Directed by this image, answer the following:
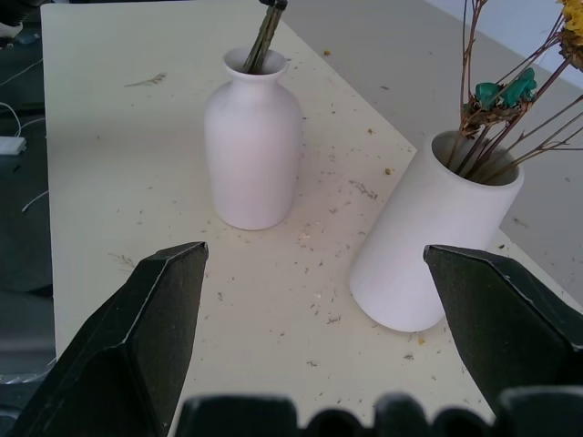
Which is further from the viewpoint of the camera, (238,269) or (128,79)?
(128,79)

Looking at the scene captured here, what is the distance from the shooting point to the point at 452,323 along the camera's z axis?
9.2 centimetres

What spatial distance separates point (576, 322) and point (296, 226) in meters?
0.285

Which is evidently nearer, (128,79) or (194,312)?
(194,312)

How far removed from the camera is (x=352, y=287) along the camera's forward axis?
0.286 metres

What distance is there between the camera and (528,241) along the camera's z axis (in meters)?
0.372

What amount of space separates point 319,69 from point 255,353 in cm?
45.6

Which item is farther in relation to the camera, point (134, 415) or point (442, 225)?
point (442, 225)

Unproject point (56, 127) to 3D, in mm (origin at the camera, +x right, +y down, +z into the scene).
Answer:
(-259, -102, 399)

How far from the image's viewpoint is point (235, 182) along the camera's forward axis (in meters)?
0.289

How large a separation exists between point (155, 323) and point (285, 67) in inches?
8.68

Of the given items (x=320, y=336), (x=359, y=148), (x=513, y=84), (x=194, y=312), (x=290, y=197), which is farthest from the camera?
(x=359, y=148)

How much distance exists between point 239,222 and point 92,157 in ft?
0.597

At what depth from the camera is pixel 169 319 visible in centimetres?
7.4

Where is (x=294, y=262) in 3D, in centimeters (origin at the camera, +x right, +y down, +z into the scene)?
(0.7, 4.0, 31.6)

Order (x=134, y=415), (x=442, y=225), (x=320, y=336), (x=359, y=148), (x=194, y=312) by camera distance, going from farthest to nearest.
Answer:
(x=359, y=148), (x=320, y=336), (x=442, y=225), (x=194, y=312), (x=134, y=415)

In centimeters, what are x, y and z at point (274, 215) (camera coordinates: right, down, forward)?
(-1.1, -0.2, 32.2)

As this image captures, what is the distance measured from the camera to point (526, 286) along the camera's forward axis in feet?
0.229

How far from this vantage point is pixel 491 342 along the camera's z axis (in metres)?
0.075

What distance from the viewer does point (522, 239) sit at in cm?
37.2

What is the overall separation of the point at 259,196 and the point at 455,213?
0.152m

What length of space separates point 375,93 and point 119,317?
1.776ft

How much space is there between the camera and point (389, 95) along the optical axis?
541mm
